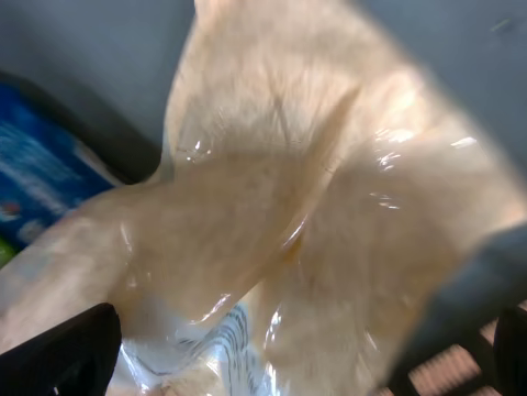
**Question:** Find the left/right offset of the blue packet relative to the tips of the gripper. Use inches.
**Answer:** 3.5 inches to the left

**Question:** Along the approach axis only, how far from the fingertips to the blue packet? Use inches.
**Answer:** 1.4 inches

**Question:** In the end effector frame, what up/down move lines me up with the blue packet? Use inches.
**Answer:** 1.2 inches up

